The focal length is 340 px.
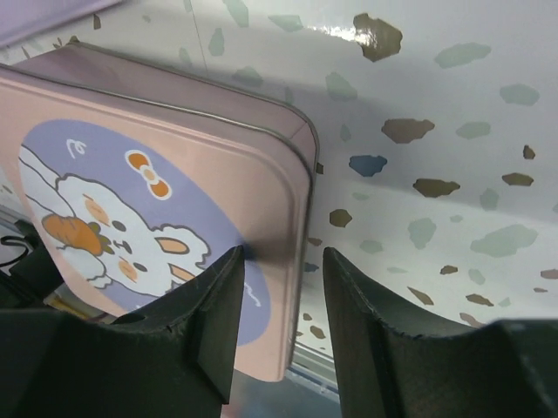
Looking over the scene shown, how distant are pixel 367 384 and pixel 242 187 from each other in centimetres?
8.0

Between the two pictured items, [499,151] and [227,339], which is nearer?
[227,339]

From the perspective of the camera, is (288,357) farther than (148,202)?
Yes

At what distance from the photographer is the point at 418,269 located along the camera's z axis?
192 millimetres

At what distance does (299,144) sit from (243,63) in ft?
0.178

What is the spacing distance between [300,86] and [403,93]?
45mm

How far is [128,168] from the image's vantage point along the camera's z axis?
0.147 metres

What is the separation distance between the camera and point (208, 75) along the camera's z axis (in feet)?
0.573

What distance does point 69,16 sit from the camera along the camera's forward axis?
19.1 cm

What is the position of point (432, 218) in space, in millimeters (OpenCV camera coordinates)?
(71, 2, 165)

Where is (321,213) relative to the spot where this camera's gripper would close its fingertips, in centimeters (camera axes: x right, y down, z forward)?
(2.2, -1.8, 5.1)

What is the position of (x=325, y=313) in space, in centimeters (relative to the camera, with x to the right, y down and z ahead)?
(3.2, 7.9, 27.3)

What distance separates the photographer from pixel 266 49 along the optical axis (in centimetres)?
15.0

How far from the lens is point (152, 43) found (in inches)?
7.02

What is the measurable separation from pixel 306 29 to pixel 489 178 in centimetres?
9.6

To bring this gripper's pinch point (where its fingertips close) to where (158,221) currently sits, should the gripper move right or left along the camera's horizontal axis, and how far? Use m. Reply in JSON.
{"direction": "left", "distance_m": 0.059}

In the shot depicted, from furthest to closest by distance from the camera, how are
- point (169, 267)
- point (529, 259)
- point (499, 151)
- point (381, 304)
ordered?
point (169, 267) → point (529, 259) → point (499, 151) → point (381, 304)

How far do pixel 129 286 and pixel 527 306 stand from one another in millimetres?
228

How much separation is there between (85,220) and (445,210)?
189 mm

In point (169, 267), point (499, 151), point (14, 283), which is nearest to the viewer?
point (499, 151)

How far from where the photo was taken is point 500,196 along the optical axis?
0.467 ft

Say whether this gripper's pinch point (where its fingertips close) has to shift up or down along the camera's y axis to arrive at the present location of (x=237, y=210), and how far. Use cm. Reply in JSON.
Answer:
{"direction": "up", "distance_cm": 2.0}

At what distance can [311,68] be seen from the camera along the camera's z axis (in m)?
0.146

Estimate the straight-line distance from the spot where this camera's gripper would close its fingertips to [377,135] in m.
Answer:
0.067

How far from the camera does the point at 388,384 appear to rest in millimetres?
61

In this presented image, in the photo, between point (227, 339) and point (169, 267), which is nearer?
point (227, 339)

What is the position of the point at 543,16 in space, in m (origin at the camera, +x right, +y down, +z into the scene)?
(0.076, -0.059, 0.101)
